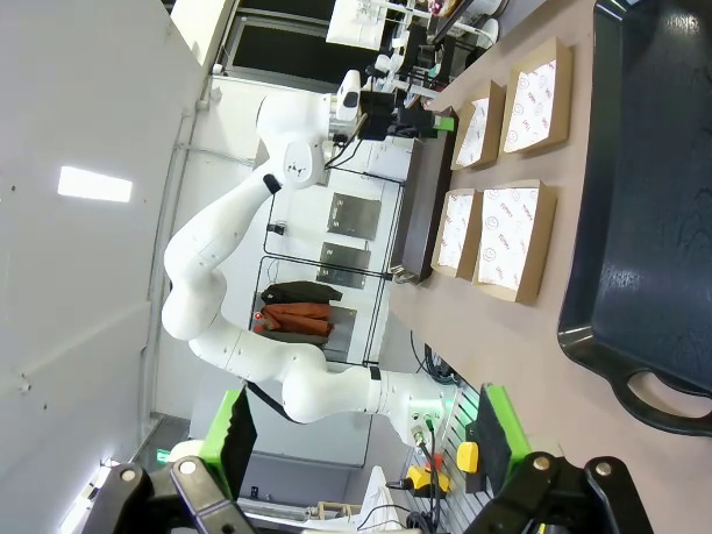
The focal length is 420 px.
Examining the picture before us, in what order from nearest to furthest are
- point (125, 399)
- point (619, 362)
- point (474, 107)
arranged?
1. point (619, 362)
2. point (474, 107)
3. point (125, 399)

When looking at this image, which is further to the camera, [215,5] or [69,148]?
[215,5]

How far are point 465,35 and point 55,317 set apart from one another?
3.76m

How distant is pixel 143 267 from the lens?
12.088ft

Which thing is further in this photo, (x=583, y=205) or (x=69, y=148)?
(x=69, y=148)

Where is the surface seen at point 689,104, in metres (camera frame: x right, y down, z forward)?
(0.270, -0.135, 0.248)

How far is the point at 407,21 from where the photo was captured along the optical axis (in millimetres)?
2952

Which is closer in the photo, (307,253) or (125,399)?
(125,399)

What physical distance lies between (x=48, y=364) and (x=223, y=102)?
3.27 metres

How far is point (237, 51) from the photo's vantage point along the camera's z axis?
437.5 centimetres

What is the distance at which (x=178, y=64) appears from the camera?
336.6 centimetres

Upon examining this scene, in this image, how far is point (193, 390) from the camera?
14.564ft

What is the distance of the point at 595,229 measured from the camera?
35.1 cm

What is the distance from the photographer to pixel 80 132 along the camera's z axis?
218.2cm

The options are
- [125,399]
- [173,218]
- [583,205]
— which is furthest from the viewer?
[173,218]

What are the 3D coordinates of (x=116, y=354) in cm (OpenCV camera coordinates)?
(-212.8, 76.4, 329.3)

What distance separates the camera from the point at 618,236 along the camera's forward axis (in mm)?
330

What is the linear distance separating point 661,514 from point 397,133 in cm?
70.1

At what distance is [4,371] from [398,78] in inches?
134.85

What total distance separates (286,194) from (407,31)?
213.1 cm

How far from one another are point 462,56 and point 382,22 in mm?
728

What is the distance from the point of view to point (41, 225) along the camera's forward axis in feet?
6.46

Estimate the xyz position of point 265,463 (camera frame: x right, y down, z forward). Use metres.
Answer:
(-1.006, 2.185, 4.289)
